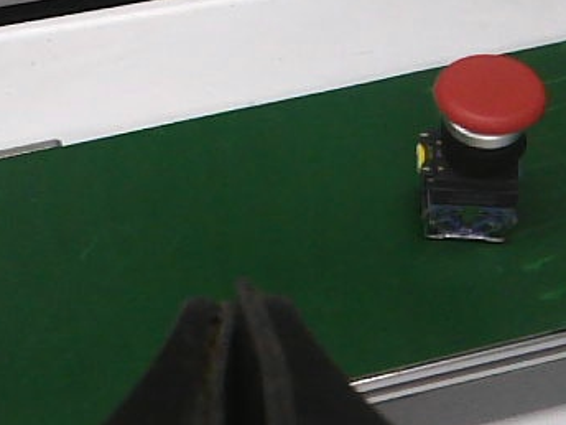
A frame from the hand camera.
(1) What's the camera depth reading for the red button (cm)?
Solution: 29 centimetres
